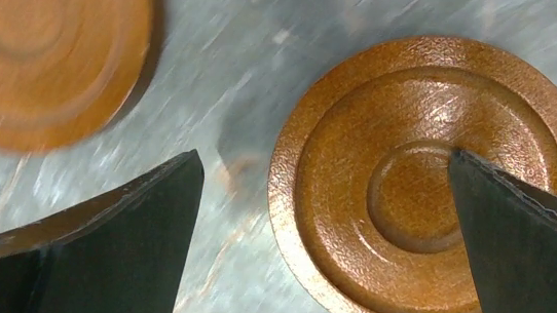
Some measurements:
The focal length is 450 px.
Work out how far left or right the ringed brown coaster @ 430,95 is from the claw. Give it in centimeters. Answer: right by 3.5
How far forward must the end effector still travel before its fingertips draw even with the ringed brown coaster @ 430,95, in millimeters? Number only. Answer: 15
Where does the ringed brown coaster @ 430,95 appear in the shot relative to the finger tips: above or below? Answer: above
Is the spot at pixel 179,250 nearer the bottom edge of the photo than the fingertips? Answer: yes
